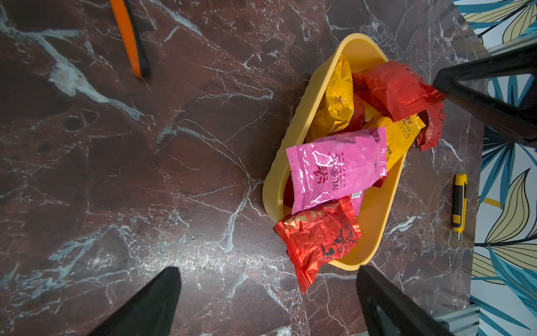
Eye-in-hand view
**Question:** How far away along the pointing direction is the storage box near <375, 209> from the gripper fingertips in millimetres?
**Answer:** approx. 142 mm

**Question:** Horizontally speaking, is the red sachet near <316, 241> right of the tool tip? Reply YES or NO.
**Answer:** YES

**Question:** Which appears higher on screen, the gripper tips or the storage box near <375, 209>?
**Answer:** the storage box near <375, 209>

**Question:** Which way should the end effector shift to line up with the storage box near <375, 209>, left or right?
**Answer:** right

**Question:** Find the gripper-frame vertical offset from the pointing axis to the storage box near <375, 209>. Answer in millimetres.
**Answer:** down by 75 mm

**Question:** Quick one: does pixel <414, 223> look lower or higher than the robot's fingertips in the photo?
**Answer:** higher

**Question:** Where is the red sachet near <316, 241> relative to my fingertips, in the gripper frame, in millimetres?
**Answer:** right by 41 mm, then down by 34 mm, then forward by 52 mm

